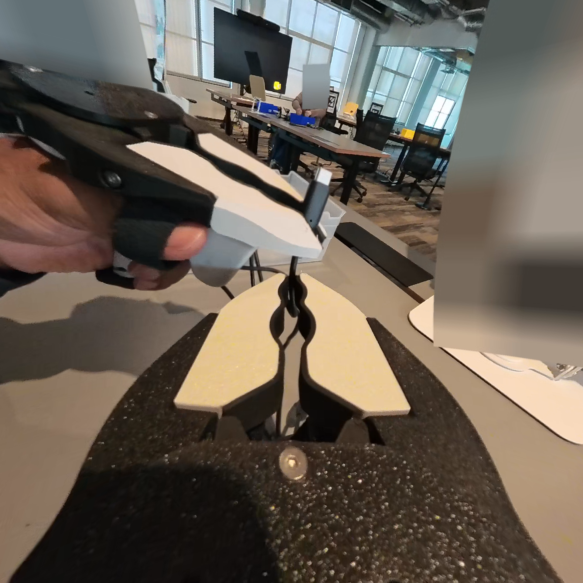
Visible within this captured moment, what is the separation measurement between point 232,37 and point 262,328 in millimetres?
6647

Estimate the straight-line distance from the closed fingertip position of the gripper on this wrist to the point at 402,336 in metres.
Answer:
0.267

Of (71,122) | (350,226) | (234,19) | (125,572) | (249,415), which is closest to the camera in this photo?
(125,572)

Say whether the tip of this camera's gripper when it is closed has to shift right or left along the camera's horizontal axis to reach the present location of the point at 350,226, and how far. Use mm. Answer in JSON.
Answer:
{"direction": "right", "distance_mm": 150}

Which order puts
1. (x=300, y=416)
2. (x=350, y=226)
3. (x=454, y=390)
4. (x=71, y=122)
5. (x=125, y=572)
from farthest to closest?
(x=350, y=226) > (x=454, y=390) > (x=300, y=416) > (x=71, y=122) > (x=125, y=572)

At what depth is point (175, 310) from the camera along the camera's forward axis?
12.13 inches

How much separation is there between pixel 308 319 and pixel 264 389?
0.036 metres

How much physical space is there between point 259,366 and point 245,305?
0.032m

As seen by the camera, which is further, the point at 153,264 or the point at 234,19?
the point at 234,19

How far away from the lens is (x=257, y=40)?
15.759ft

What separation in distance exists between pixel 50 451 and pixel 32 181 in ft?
0.646

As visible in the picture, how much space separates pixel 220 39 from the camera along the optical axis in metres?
4.528

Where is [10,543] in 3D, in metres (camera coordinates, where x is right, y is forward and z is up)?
(-0.168, 0.146, -0.150)

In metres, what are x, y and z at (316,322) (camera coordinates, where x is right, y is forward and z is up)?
(0.010, 0.094, -0.012)

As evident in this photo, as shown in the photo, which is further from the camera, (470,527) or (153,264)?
(153,264)

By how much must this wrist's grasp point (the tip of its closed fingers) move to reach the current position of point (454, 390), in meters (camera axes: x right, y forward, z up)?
(0.195, 0.149, -0.127)

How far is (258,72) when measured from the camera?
9.662 ft

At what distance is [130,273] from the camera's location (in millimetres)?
152

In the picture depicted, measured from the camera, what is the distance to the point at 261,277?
1.234 ft

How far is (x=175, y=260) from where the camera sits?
124 millimetres

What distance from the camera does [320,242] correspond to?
136 mm

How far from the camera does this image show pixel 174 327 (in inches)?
11.31

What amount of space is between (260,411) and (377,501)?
0.119 feet

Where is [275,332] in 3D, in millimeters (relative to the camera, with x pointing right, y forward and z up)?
(-6, 95, -16)

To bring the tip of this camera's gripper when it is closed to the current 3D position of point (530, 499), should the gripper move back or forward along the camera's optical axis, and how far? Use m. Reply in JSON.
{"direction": "forward", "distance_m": 0.073}

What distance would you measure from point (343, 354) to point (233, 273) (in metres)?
0.079
